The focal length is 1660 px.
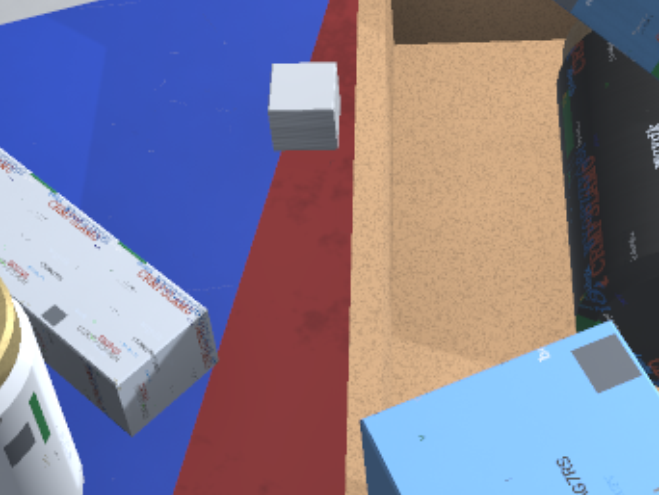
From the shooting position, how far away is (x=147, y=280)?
2.182ft

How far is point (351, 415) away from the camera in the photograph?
57.5cm

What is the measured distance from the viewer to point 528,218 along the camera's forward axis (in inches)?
28.11

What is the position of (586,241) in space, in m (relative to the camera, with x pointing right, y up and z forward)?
(0.096, 0.002, 0.622)

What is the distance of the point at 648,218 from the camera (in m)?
0.60

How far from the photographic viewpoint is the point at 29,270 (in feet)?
2.21

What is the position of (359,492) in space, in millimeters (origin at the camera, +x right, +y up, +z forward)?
(10, -81, 556)

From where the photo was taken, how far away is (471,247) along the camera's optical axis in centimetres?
70.7

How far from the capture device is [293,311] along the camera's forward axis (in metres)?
0.70

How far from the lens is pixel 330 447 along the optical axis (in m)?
0.66

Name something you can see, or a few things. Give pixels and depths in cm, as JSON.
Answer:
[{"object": "block", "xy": [305, 106], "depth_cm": 73.1}, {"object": "box", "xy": [39, 257], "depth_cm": 67.7}]
